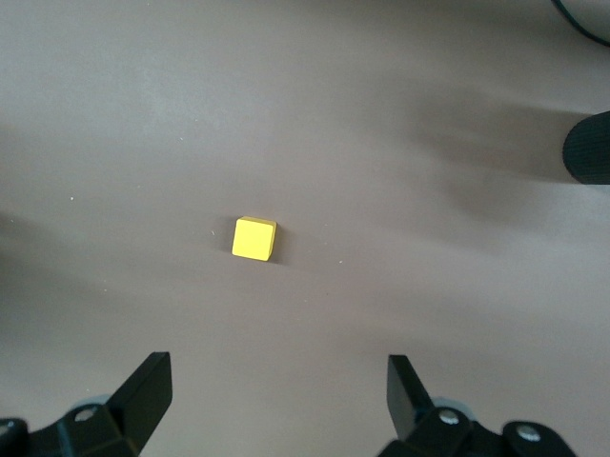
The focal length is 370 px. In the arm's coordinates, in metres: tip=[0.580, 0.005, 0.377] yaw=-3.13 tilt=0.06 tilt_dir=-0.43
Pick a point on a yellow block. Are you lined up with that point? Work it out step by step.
Yellow block: pixel (254, 233)
Going straight down, the gripper lands at: (310, 246)
Gap right in the picture ≈ -0.073 m
Gap up in the picture ≈ 0.025 m
Picture right, in the arm's axes = (cos(yaw), sin(yaw)) = (cos(-3.13), sin(-3.13)) = (-1.000, -0.012)
Picture up, in the arm's axes = (-sin(yaw), cos(yaw)) = (0.012, -1.000)
Move = gap right · picture right + gap up · picture up = -0.073 · (-1.000, -0.012) + 0.025 · (0.012, -1.000) = (0.073, -0.024) m
Target = tip + move = (0.580, 0.005) + (0.073, -0.024) = (0.653, -0.019) m
Distance to move = √(0.073² + (-0.024)²) = 0.077 m
Lined up (within 0.02 m)? 0.077 ≥ 0.02, so no
